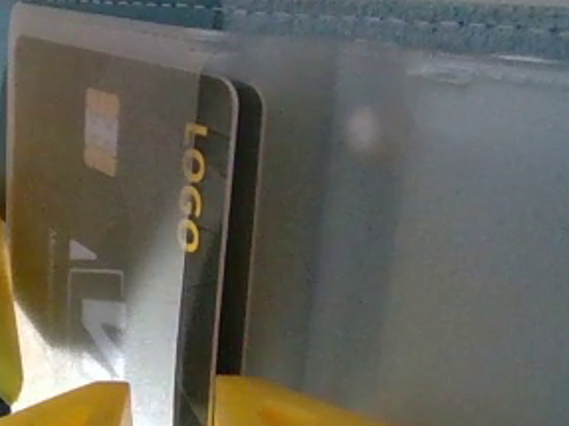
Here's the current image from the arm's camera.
Comparing how far the point at (115, 260) and the point at (234, 405) are from the camera, the nearer is the point at (234, 405).
The depth of the dark credit card seen at (113, 222) is 0.110 m.
The segment joining the slate-blue card holder seen at (94, 8) and the dark credit card seen at (113, 222) has a length of 0.036 m.
Going straight from the point at (113, 179) to the point at (411, 242) covers 0.041 m.
The real-world distance between the point at (373, 22) and the point at (234, 405) is approximately 0.047 m.
The slate-blue card holder seen at (94, 8) sits 0.119 m from the camera.
The depth of the point at (411, 242) is 0.101 m.
